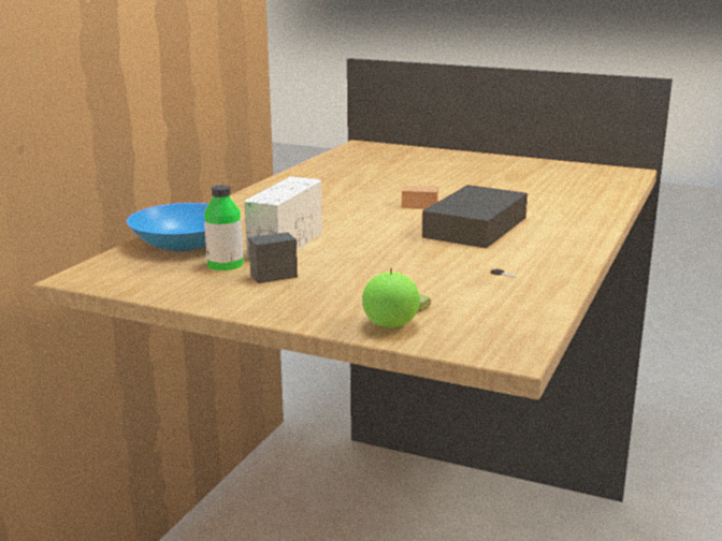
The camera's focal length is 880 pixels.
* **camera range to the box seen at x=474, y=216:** 1.55 m
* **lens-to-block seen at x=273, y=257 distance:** 1.39 m
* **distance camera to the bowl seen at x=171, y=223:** 1.63 m
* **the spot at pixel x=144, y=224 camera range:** 1.60 m
